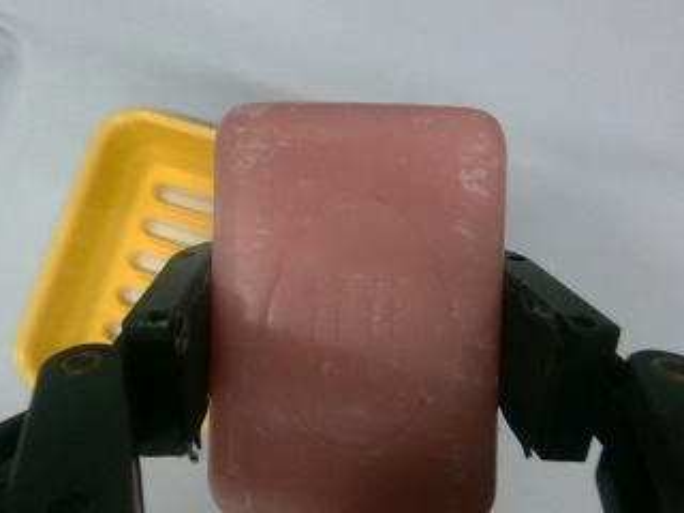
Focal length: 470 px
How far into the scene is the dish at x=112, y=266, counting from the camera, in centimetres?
Approximately 20.9 centimetres.
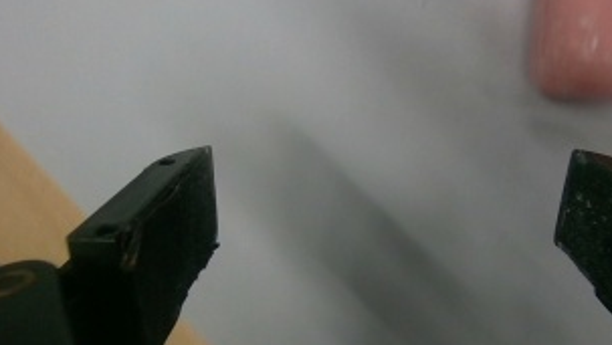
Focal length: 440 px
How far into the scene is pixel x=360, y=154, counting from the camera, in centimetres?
Approximately 13.9 centimetres.
